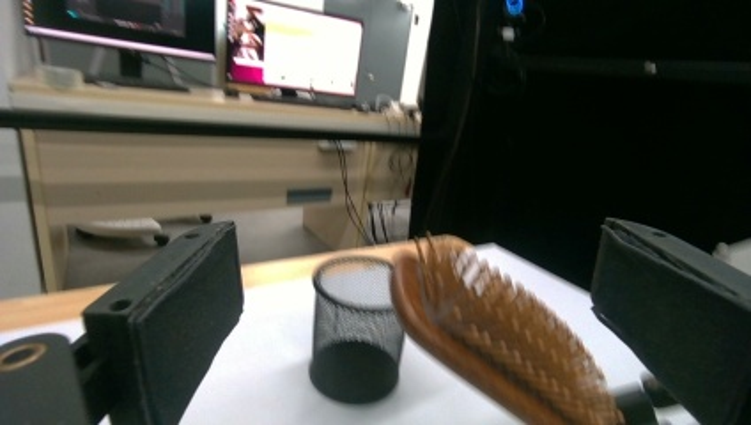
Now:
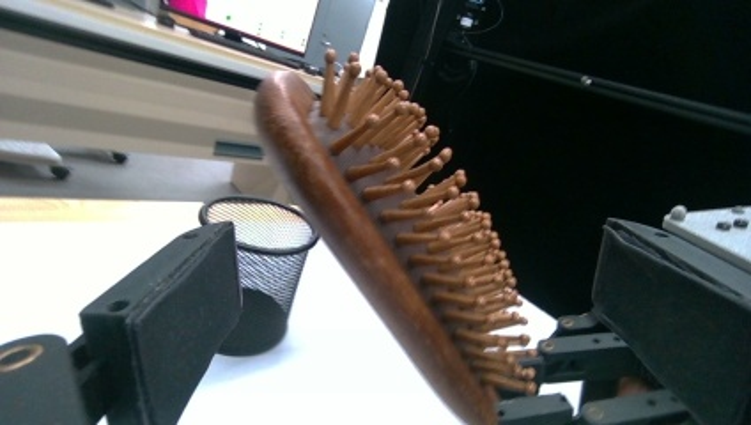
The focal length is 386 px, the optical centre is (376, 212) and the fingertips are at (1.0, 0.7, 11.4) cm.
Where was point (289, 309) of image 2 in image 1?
[399, 359]
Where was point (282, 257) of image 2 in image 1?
[386, 313]
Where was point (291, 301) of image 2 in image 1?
[400, 353]
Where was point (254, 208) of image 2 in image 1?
[353, 267]
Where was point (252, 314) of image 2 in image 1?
[365, 364]
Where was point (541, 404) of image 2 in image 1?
out of view
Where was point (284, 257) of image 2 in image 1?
[387, 313]
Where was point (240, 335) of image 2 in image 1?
[353, 383]
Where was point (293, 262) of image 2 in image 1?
[397, 317]
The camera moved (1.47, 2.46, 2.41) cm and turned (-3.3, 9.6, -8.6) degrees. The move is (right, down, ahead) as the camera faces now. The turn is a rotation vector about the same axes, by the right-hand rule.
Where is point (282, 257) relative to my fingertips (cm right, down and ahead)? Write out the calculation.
In image 1: (386, 313)
Lens distortion: small
With the camera's turn undone = (386, 313) rotated by (3.3, -9.6, 8.6) degrees = (308, 286)
Shift in y = 286 - 257 = 29 px
Pixels from centre = 286 - 212 = 74 px
Depth = (focal length * move down - pixels from centre * move ahead) / shift = (386 * 2.46 - 74 * 2.41) / 29 = (949.56 - 178.34) / 29 = 771.22 / 29 = 26.6 cm
Right of the camera = (x - centre x) * depth / focal length = (282 - 376) * 26.6 / 386 = -6.5 cm
Down from the camera = (y - centre y) * depth / focal length = (257 - 212) * 26.6 / 386 = 3.1 cm
Offset = (right, down, depth) - fingertips = (-6.5, 3.1, 26.6) - (1.0, 0.7, 11.4) = (-7.5, 2.4, 15.2) cm
Between the fingers? no
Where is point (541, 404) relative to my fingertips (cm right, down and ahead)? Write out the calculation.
In image 1: out of view, so can't triangulate
Estimated depth ~ 15.6 cm
Right of the camera = (x - centre x) * depth / focal length = (541 - 376) * 15.6 / 386 = 6.7 cm
Down from the camera = (y - centre y) * depth / focal length = (404 - 212) * 15.6 / 386 = 7.8 cm
Offset = (right, down, depth) - fingertips = (6.7, 7.8, 15.6) - (1.0, 0.7, 11.4) = (5.7, 7.1, 4.2) cm
Between the fingers? no
